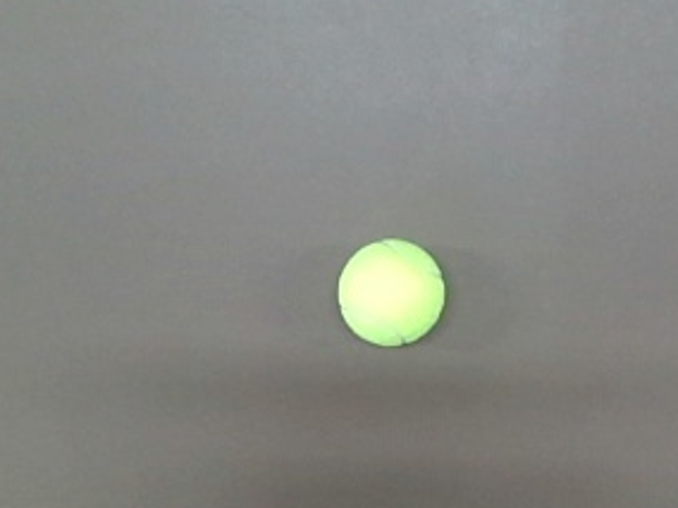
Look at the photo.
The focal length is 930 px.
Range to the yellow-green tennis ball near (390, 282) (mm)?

It's about 560 millimeters away.

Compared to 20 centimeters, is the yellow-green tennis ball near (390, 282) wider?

nope

